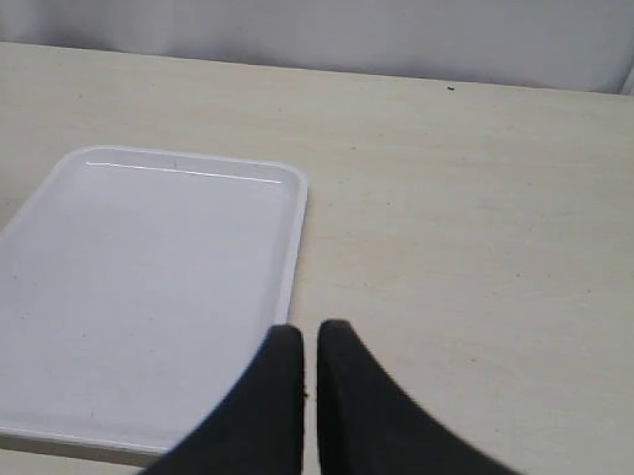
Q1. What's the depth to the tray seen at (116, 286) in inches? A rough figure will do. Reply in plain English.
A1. The z-distance from the camera to the tray seen at (116, 286) is 16 in.

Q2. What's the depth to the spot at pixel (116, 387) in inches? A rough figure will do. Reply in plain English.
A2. The z-distance from the camera to the spot at pixel (116, 387) is 13 in.

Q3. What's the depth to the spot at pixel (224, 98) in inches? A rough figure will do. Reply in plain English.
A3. The z-distance from the camera to the spot at pixel (224, 98) is 25 in.

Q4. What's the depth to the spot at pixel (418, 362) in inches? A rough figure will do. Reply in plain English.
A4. The z-distance from the camera to the spot at pixel (418, 362) is 14 in.

